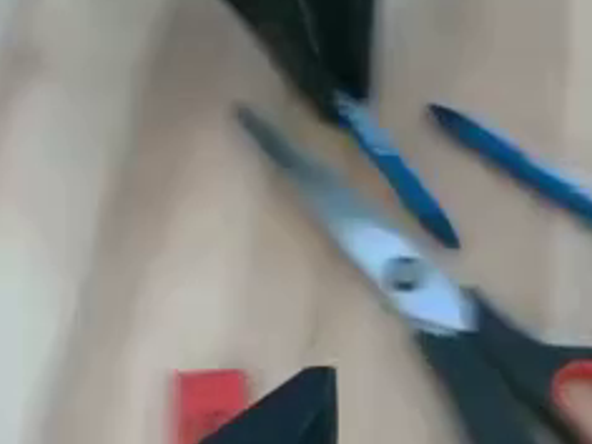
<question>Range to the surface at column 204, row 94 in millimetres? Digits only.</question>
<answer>279</answer>
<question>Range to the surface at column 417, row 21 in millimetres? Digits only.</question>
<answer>288</answer>
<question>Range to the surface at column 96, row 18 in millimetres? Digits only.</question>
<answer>295</answer>
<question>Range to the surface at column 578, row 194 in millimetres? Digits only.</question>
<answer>251</answer>
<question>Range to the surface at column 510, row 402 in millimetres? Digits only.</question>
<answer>222</answer>
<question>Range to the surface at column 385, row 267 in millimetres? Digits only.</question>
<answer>245</answer>
